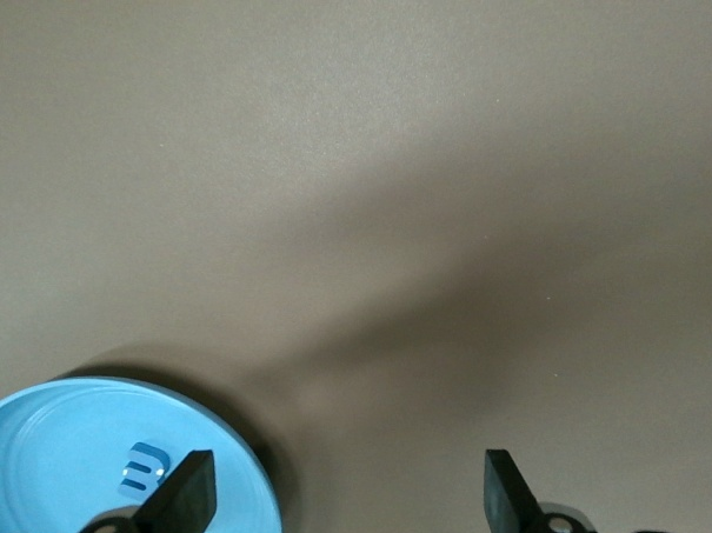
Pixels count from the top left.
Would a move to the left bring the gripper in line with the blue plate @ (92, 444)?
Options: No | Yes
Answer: Yes
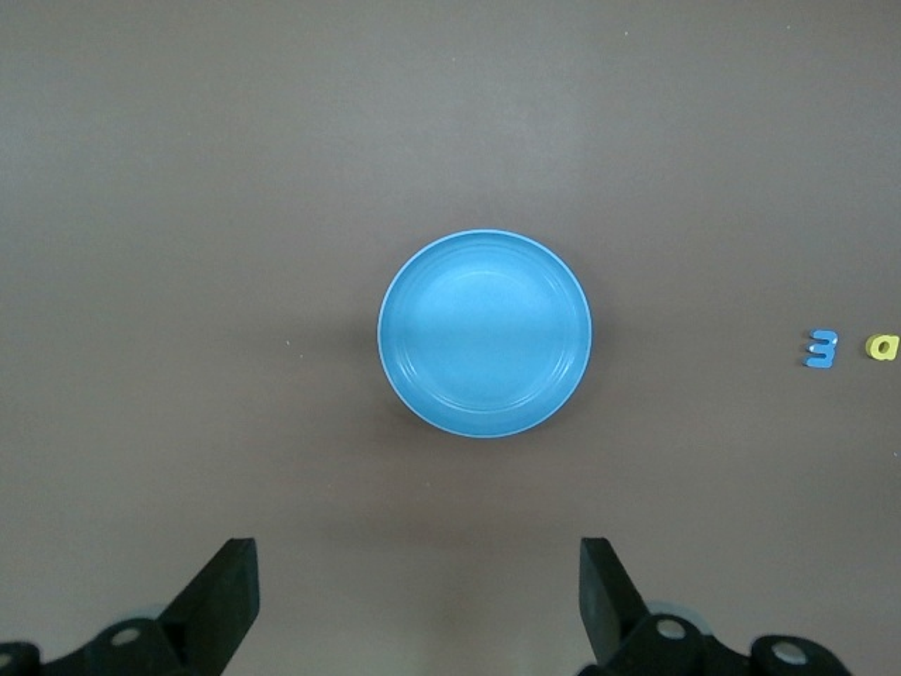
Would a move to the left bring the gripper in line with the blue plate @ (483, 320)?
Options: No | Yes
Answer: No
